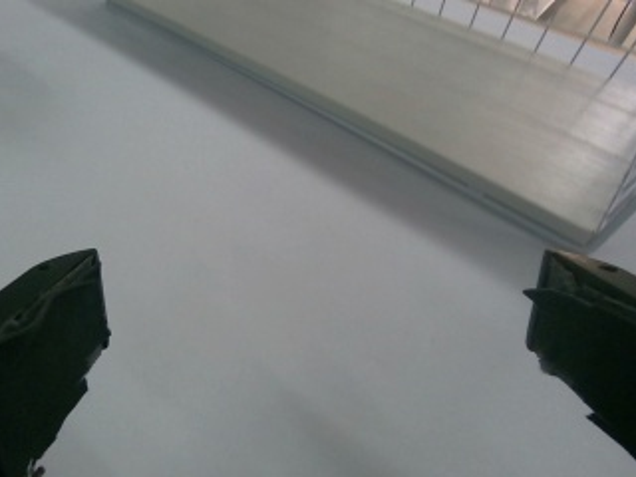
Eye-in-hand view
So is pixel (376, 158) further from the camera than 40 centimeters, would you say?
No
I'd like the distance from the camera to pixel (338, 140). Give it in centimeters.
26.2 centimeters
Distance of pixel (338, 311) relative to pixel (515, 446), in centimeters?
8.1 centimeters
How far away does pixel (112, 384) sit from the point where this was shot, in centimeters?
15.9 centimeters
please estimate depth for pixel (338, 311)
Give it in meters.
0.189 meters
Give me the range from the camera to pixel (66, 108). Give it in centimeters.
25.9 centimeters
